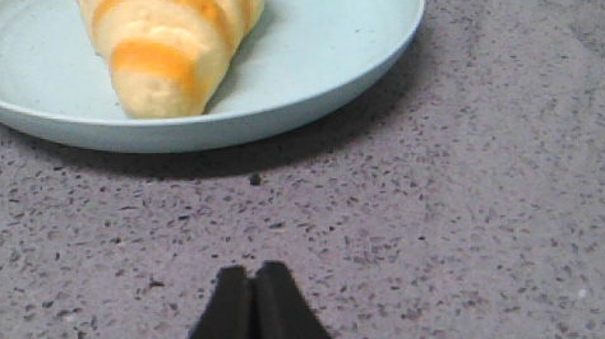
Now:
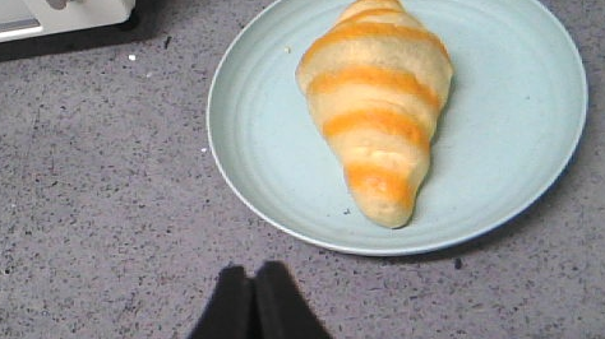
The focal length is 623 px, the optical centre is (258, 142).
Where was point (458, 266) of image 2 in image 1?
[255, 183]
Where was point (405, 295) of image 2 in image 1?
[172, 214]
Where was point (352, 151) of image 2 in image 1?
[123, 28]
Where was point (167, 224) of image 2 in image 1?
out of view
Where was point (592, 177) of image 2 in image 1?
[433, 100]
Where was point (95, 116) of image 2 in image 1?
out of view
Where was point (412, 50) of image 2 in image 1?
out of view
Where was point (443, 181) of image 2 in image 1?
[247, 97]
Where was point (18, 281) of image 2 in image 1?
out of view
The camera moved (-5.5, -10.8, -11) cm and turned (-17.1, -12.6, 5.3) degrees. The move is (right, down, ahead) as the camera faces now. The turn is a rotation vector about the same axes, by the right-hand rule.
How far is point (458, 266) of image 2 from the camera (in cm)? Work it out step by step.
Match in image 1: (255, 183)
Lens distortion: small
With the camera's turn undone = (255, 183) rotated by (17.1, 12.6, -5.3) degrees = (392, -14)
Parallax in y = -14 - 266 = -280 px
Pixels from centre = -14 - 142 = -156 px
Depth = (focal length * move down - pixels from centre * move ahead) / parallax = (623 * (-10.8) - (-156) * (-11)) / (-280) = (-6728.4 - 1716) / (-280) = -8444.4 / (-280) = 30.2 cm
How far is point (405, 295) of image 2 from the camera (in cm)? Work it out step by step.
Match in image 1: (172, 214)
Lens distortion: small
With the camera's turn undone = (172, 214) rotated by (17.1, 12.6, -5.3) degrees = (309, 27)
Parallax in y = 27 - 295 = -268 px
Pixels from centre = 27 - 142 = -115 px
Depth = (focal length * move down - pixels from centre * move ahead) / parallax = (623 * (-10.8) - (-115) * (-11)) / (-268) = (-6728.4 - 1265) / (-268) = -7993.4 / (-268) = 29.8 cm
